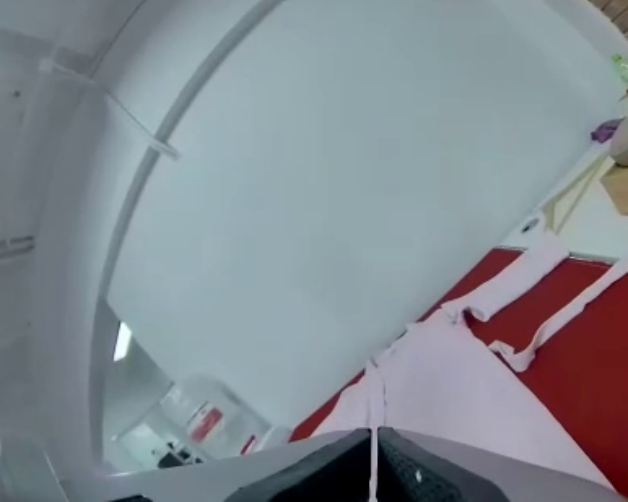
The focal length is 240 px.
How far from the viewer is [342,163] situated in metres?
0.87

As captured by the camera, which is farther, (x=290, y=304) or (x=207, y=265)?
(x=207, y=265)

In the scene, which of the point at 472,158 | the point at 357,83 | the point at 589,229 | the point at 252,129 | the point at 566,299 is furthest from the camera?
the point at 252,129

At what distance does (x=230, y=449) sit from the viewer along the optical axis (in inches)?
33.32

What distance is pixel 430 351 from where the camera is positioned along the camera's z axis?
500mm

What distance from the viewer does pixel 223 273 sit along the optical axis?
1.05 m

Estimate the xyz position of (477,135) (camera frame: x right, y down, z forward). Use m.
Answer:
(0.519, -0.421, 0.706)

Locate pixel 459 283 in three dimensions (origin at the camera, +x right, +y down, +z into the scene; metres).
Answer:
(0.481, 0.093, 0.718)

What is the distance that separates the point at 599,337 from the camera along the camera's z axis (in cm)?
15.6

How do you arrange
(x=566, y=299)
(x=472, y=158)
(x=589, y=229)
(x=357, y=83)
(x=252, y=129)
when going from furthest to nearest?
(x=252, y=129) > (x=357, y=83) > (x=472, y=158) > (x=589, y=229) > (x=566, y=299)

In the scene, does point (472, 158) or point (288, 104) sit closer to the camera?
point (472, 158)

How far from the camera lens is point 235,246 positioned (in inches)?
40.45

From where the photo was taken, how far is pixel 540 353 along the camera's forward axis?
223 mm

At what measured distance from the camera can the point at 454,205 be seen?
0.74m

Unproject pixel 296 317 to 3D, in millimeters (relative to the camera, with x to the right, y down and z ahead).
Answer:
(-72, 258, 950)

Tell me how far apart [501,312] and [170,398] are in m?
1.27

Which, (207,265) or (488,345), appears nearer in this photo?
(488,345)

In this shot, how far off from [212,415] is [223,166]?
1.03 meters

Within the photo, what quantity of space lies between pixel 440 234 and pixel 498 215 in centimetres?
21.6

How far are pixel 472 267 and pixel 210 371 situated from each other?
1.27m

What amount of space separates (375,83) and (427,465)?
1031 mm

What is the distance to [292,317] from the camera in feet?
3.14

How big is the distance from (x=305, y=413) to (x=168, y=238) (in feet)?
3.41
